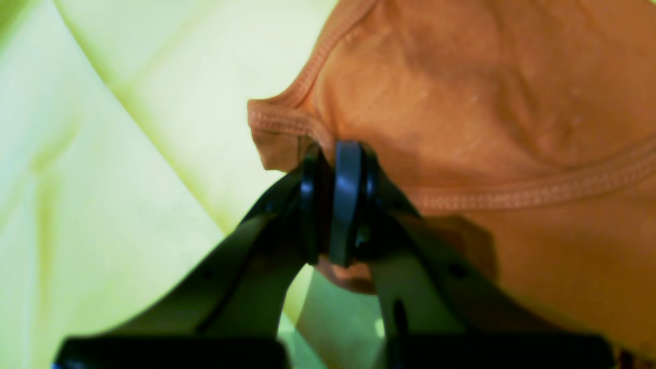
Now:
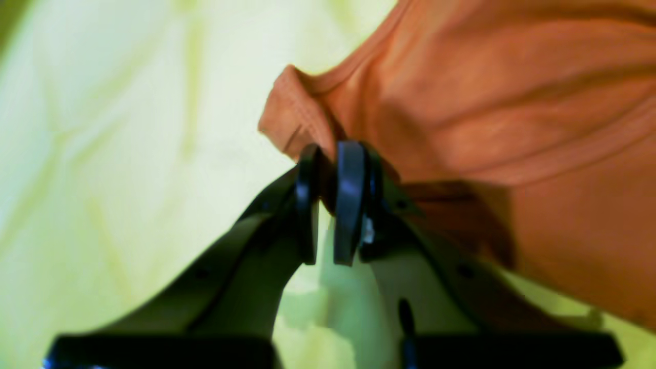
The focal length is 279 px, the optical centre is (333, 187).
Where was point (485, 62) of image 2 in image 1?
hidden
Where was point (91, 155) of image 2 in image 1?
out of view
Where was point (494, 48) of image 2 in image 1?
hidden
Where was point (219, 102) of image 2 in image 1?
[74, 247]
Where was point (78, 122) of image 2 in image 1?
out of view
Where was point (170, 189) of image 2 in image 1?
[16, 352]
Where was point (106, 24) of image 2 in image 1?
out of view
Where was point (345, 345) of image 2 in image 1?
out of view
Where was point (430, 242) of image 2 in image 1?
on the gripper
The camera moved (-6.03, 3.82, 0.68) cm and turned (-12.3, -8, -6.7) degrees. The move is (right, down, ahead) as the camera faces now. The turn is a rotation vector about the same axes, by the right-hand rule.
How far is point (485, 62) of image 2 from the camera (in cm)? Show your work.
In image 1: hidden, so can't triangulate
Estimated depth ≈ 12.1 cm
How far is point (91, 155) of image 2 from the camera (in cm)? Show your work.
In image 1: out of view, so can't triangulate
Estimated depth ≈ 22.8 cm
